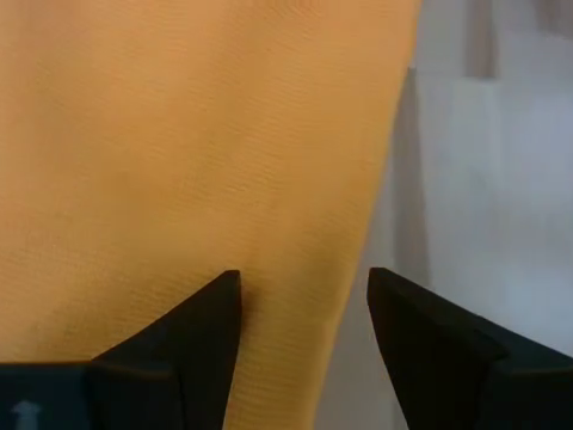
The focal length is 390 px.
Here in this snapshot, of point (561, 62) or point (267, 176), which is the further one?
point (561, 62)

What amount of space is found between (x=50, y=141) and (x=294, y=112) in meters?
0.074

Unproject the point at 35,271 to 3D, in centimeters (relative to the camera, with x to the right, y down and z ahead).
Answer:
(-7.1, 1.6, 10.4)

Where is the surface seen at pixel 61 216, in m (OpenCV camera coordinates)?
(-0.065, 0.001, 0.108)

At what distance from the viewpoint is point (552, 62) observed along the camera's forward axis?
0.162 metres

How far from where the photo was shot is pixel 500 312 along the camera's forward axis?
0.449 feet

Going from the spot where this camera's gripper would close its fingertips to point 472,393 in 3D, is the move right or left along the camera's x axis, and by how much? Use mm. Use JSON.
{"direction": "right", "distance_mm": 25}

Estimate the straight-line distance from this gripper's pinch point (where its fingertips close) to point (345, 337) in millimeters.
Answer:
27

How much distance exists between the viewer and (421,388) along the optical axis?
0.077m

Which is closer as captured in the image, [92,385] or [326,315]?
[92,385]

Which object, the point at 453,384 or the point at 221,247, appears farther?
the point at 221,247

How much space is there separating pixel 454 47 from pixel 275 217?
0.102 metres

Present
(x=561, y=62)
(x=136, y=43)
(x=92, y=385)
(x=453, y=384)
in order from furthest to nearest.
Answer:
(x=561, y=62) → (x=136, y=43) → (x=453, y=384) → (x=92, y=385)

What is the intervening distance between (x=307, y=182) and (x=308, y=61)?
0.040m

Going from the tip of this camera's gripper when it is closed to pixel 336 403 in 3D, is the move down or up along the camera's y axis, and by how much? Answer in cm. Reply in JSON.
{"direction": "down", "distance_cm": 3.8}

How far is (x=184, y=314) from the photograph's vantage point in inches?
2.91

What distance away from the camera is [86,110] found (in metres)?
0.115

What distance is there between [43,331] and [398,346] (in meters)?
0.093

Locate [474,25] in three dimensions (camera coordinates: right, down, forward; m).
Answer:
(0.074, -0.075, 0.157)

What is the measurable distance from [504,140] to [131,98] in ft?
0.442

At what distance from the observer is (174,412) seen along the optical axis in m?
0.053

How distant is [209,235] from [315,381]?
2.00 inches

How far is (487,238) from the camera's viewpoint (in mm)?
141

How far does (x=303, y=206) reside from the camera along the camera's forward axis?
116mm

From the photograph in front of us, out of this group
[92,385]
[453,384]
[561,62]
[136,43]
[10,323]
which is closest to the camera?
[92,385]

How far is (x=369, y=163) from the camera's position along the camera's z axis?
12.2cm

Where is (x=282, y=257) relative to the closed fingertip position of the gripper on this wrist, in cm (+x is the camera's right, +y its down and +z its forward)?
(-0.6, -0.8, 0.2)
